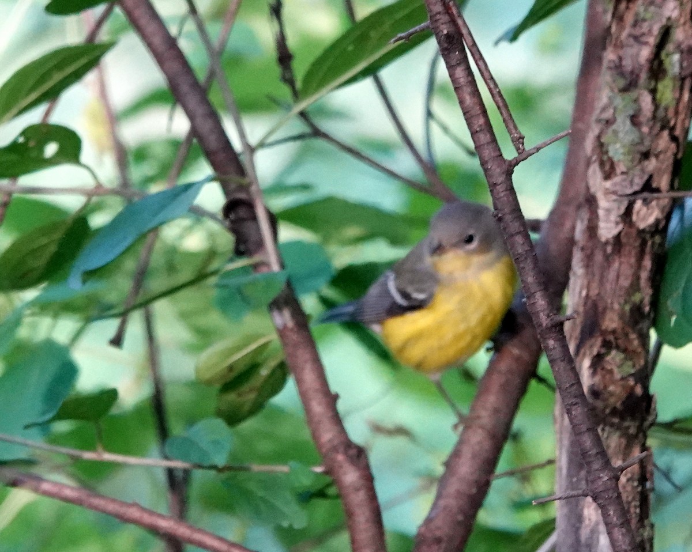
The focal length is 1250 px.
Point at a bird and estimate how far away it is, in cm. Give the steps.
Pixel: (439, 294)
Edge pixels: (390, 350), (497, 225)
Size in pixels = √((497 − 390)² + (350 − 225)²) = 165 px
Physical size ≈ 9.3 cm
Depth = focal length × physical size ÷ size in pixels = 1250 × 9.3 ÷ 165 = 70.5 cm
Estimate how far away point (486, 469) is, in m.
0.480
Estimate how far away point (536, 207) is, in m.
0.829
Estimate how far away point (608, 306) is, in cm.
45.5
